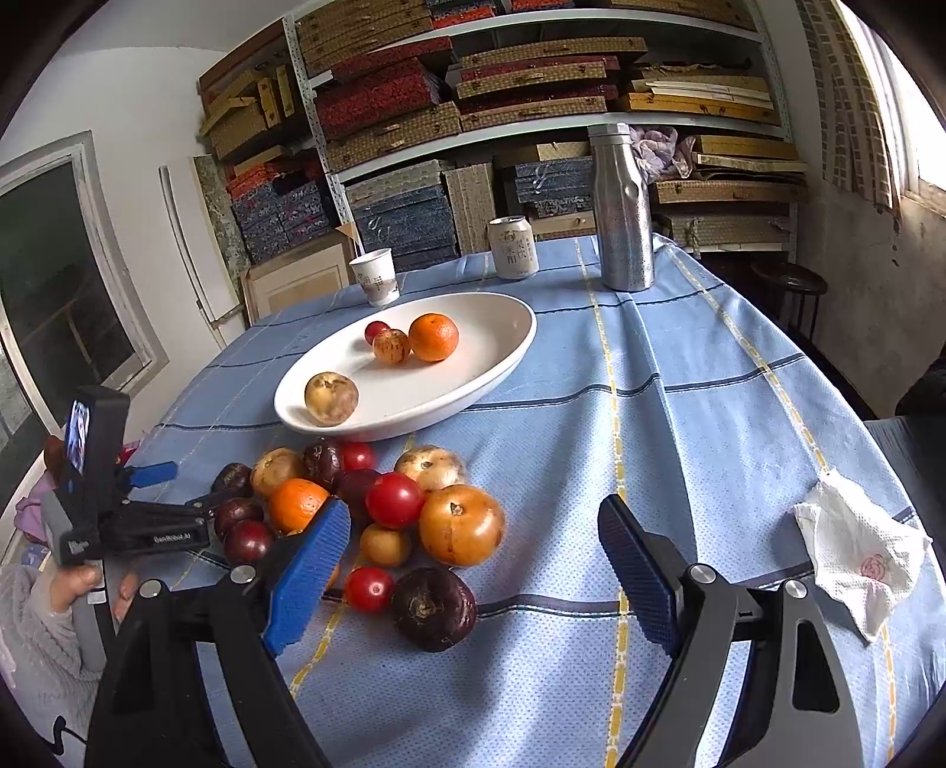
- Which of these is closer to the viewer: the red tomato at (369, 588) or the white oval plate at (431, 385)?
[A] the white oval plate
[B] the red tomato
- B
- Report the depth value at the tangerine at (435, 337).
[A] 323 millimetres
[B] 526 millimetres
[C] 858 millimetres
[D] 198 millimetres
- A
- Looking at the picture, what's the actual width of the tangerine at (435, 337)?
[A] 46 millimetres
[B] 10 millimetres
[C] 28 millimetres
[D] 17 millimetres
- A
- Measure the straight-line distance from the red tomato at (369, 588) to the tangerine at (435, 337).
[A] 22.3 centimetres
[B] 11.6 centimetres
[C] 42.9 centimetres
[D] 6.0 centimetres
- A
